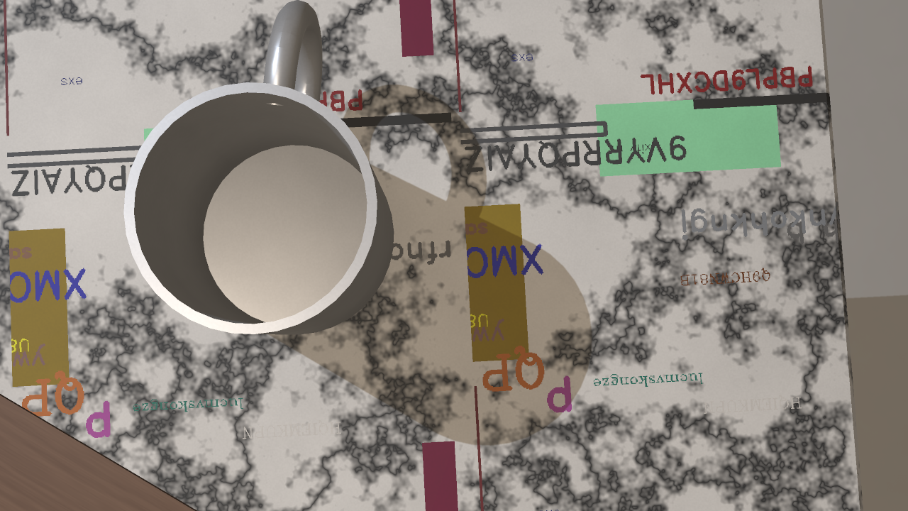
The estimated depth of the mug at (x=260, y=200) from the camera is 40.5 centimeters.
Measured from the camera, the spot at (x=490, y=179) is 41.0 centimeters away.
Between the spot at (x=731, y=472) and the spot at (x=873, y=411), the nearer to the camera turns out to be the spot at (x=731, y=472).
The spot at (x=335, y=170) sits 40.6 centimeters from the camera.
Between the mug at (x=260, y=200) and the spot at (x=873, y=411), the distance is 109.5 centimeters.
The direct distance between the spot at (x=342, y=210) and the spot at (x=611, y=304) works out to 10.8 centimeters.
